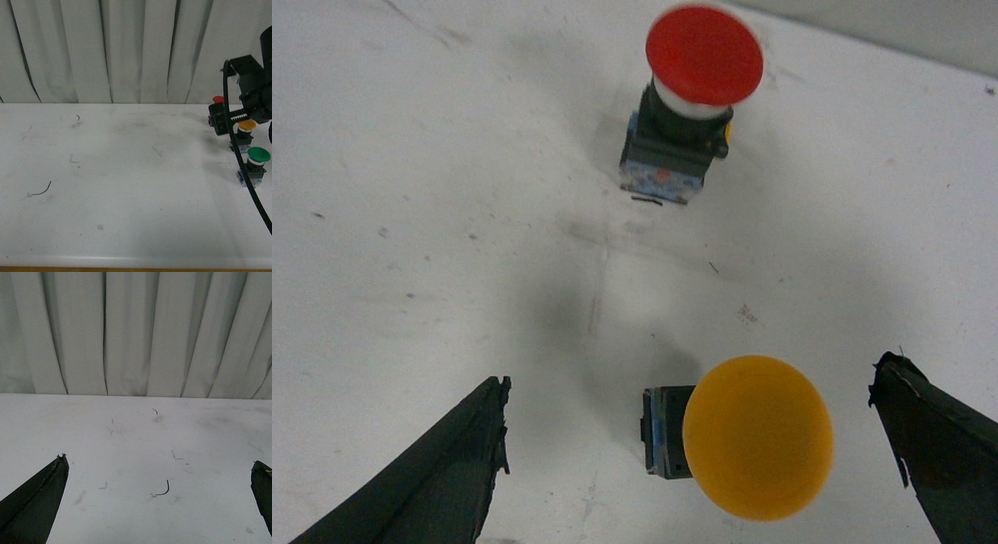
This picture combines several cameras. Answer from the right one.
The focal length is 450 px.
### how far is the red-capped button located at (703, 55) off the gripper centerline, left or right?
13 millimetres right, roughly.

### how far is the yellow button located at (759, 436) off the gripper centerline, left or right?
21 millimetres right, roughly.

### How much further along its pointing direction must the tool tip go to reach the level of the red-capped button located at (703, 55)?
That'd be 84 millimetres.

